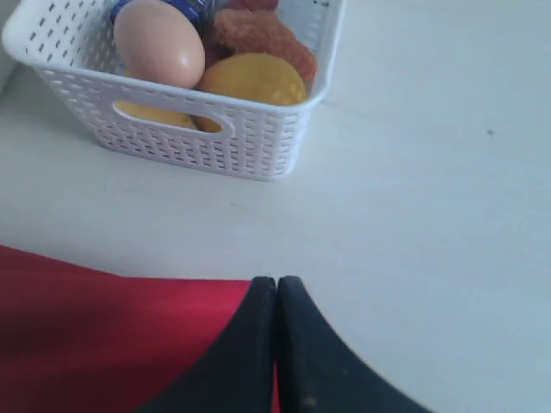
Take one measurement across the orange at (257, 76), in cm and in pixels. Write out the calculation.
Actual size: about 5.4 cm
Endpoints: (209, 67), (304, 85)
Size in pixels = sqrt((304 - 209)^2 + (85 - 67)^2) = 97 px
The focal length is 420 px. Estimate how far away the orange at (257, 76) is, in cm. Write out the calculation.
Depth = focal length * actual size / size in pixels = 420 * 5.4 / 97 = 23.4 cm
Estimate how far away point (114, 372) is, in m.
0.211
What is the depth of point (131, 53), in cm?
22.1
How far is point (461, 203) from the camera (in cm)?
25.9
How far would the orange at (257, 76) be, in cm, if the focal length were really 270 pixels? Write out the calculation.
Depth = focal length * actual size / size in pixels = 270 * 5.4 / 97 = 15.0 cm
